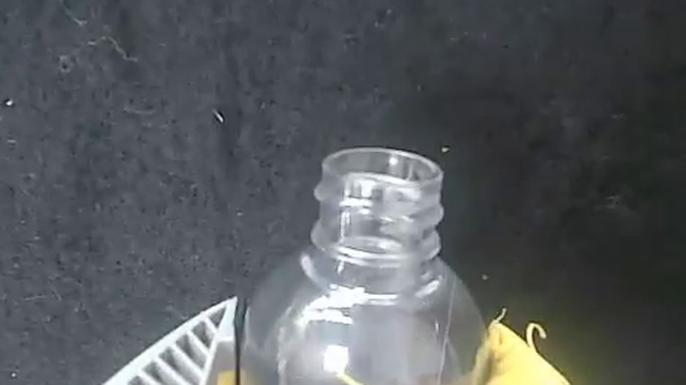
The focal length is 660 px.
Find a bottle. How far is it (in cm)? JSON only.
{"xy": [363, 331], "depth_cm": 9.8}
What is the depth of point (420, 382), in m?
0.10
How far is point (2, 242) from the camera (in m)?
0.15
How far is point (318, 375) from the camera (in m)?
0.10
